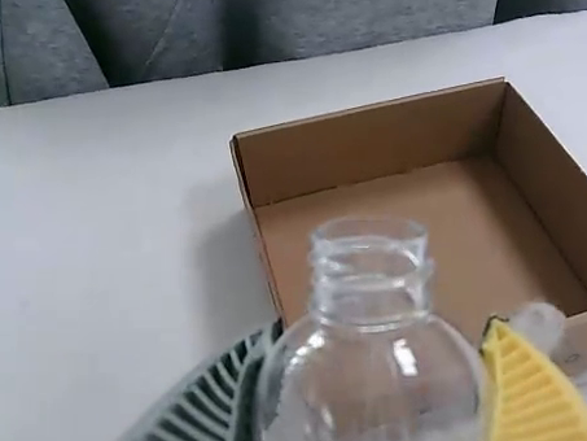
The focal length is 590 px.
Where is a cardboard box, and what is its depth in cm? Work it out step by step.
Position in the image: (581, 215)
Opposite edges: (426, 94), (477, 332)
Span in pixels = sqrt((477 - 426)^2 + (332 - 94)^2) = 243 px
Real span ≈ 14.0 cm
Depth = focal length * real span / span in pixels = 590 * 14.0 / 243 = 34.0 cm
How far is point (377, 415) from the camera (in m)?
0.102
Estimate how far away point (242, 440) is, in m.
0.097
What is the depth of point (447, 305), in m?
0.324
